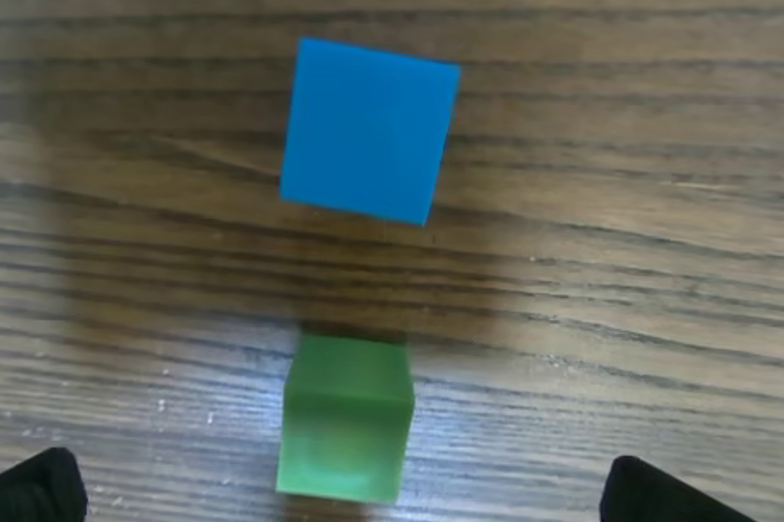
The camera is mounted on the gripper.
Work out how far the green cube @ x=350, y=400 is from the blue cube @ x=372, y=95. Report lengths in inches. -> 2.2 in
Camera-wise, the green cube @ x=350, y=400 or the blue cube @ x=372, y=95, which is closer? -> the blue cube
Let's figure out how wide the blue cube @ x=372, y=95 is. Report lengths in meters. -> 0.025 m
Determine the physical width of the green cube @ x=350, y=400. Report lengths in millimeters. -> 25 mm
